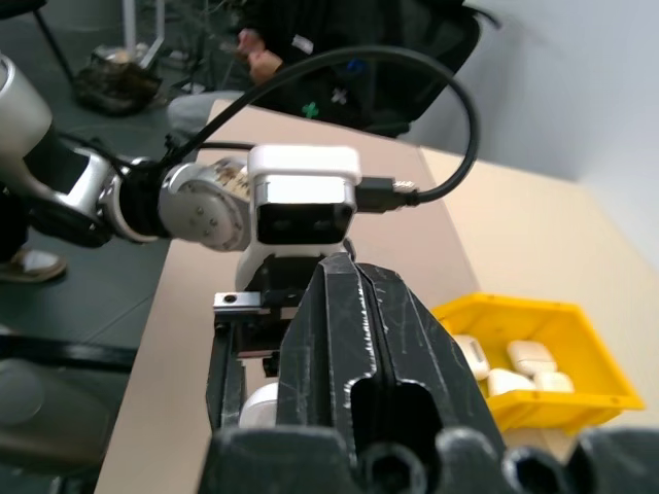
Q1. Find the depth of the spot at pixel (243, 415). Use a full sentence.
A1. The distance between the lens and the spot at pixel (243, 415) is 14.1 cm.

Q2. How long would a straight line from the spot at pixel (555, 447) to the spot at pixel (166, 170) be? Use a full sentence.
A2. The vector from the spot at pixel (555, 447) to the spot at pixel (166, 170) has a length of 42.0 cm.

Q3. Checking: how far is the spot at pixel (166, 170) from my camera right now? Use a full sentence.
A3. From where the picture was taken, the spot at pixel (166, 170) is about 29.2 cm away.

